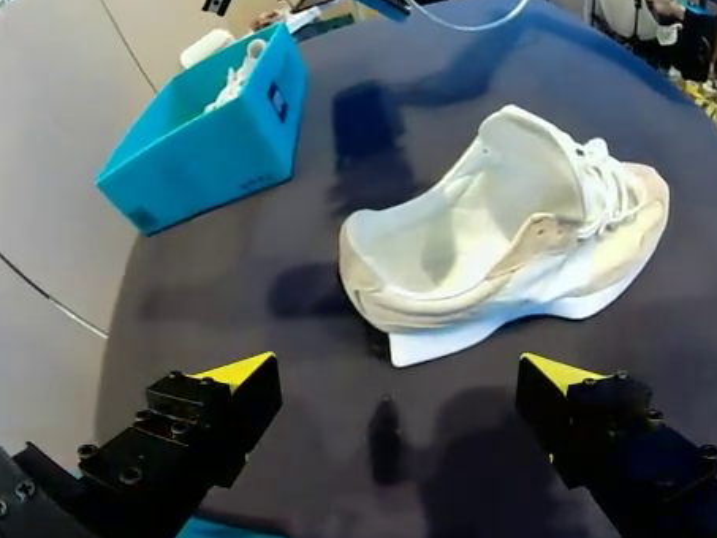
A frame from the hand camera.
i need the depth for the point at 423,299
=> 18.8 cm
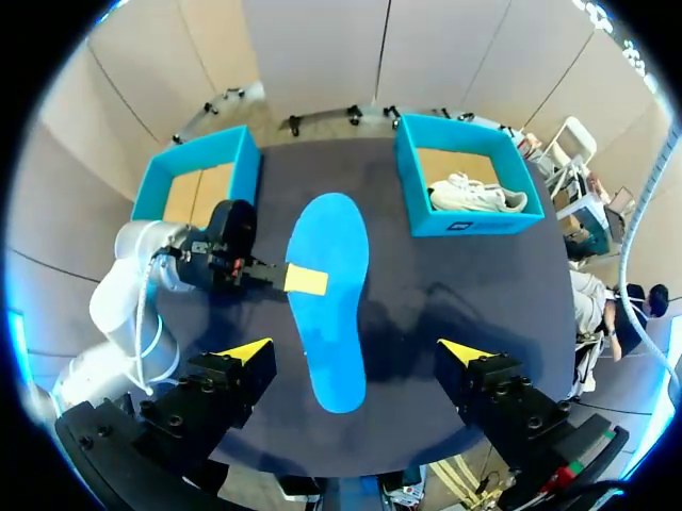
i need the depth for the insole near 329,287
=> 22.3 cm
